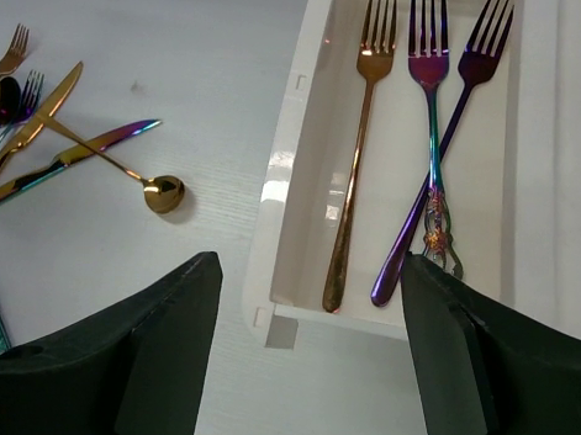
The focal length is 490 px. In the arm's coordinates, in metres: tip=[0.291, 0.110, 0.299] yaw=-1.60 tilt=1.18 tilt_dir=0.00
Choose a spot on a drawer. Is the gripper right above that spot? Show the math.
Drawer: pixel (302, 134)
Spot straight below the gripper: (331, 308)
Error right in the image ≈ -0.010 m
Error up in the image ≈ 0.083 m
Image right, in the arm's axes = (cos(yaw), sin(yaw)) = (cos(-1.60), sin(-1.60)) = (-0.029, -1.000)
Image up, in the arm's axes = (-sin(yaw), cos(yaw)) = (1.000, -0.029)
Move = error right × image right + error up × image up = -0.010 × (-0.029, -1.000) + 0.083 × (1.000, -0.029) = (0.083, 0.008) m
New position = tip + move = (0.291, 0.110) + (0.083, 0.008) = (0.374, 0.118) m
Length of the move = √(0.083² + 0.008²) = 0.083 m
Lined up (within 0.02 m)? 0.083 ≥ 0.02, so no
